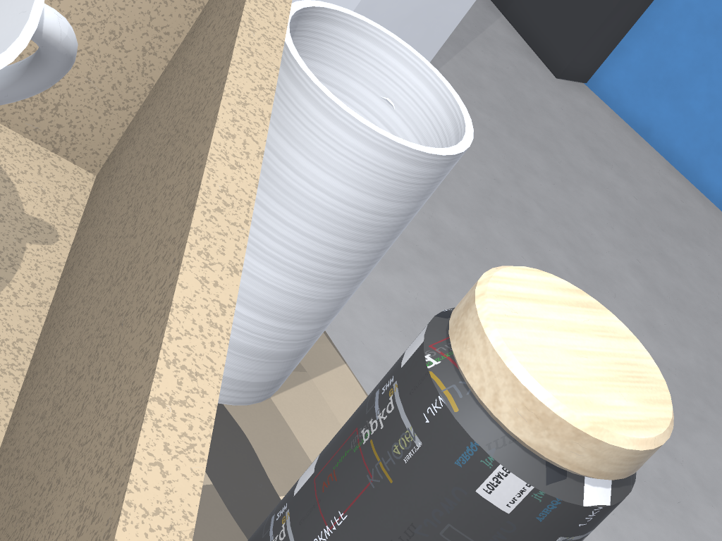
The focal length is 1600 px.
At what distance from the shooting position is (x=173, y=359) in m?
0.304

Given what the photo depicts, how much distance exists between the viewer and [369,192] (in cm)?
46.0

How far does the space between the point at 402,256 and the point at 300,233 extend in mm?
1629

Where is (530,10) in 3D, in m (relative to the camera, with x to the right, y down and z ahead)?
(0.311, -0.478, 2.932)

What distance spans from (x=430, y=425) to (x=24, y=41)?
13.2cm

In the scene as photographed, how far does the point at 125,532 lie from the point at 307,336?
9.42 inches

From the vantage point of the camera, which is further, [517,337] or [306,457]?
[306,457]

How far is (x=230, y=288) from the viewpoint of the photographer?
333 millimetres

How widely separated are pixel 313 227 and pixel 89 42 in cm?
11.5

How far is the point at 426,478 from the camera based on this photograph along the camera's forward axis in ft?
1.235

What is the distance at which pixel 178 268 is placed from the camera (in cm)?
32.9

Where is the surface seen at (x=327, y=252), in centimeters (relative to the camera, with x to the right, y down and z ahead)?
(-1.0, -0.5, 47.2)

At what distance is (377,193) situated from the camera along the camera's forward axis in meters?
0.461

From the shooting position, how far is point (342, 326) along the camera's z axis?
1.888m

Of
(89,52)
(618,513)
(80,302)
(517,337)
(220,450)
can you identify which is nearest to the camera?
(517,337)

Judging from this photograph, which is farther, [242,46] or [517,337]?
[242,46]

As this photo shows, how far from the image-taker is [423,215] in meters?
2.211
